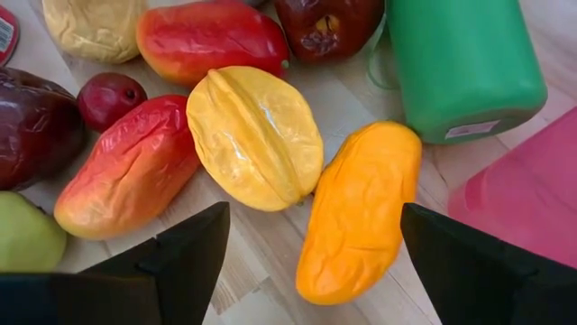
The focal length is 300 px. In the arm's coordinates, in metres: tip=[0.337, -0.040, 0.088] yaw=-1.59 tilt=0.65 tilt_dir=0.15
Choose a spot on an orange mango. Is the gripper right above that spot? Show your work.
Orange mango: pixel (358, 209)
Where the gripper would land: (321, 225)
Offset right in the picture ~ 0.021 m
Offset up in the picture ~ 0.008 m
Picture right, in the arm's axes = (cos(yaw), sin(yaw)) = (cos(-1.59), sin(-1.59)) = (-0.019, -1.000)
Picture up, in the arm's axes = (-sin(yaw), cos(yaw)) = (1.000, -0.019)
Move = offset right * picture right + offset up * picture up = 0.021 * (-0.019, -1.000) + 0.008 * (1.000, -0.019) = (0.008, -0.021) m
Goal = tip + move = (0.337, -0.040) + (0.008, -0.021) = (0.345, -0.061) m
Distance to move = sqrt(0.008**2 + (-0.021)**2) = 0.022 m
Lined up (within 0.02 m)? 0.022 >= 0.02, so no
